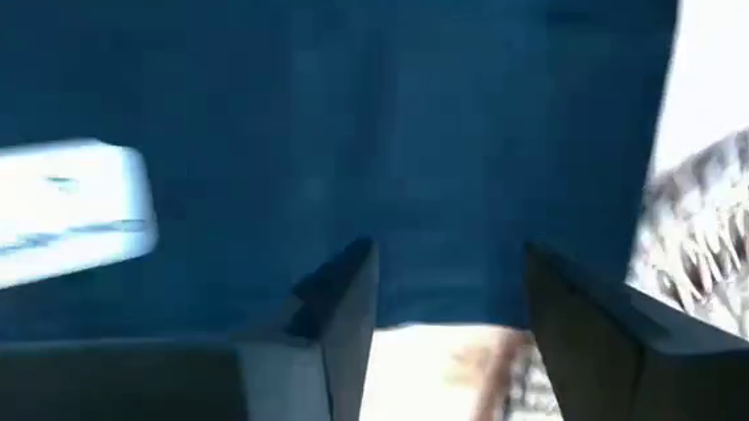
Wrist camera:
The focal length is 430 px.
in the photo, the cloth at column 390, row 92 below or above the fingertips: Above.
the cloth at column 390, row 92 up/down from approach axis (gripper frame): Up 3.3 centimeters.
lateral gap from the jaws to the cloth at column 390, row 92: Left 2.1 centimeters.
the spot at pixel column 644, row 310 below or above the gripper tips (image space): Below.
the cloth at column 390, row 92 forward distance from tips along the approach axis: 6.2 centimeters.
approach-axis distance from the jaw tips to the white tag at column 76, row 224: 3.1 centimeters.
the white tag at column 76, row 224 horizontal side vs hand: Left.
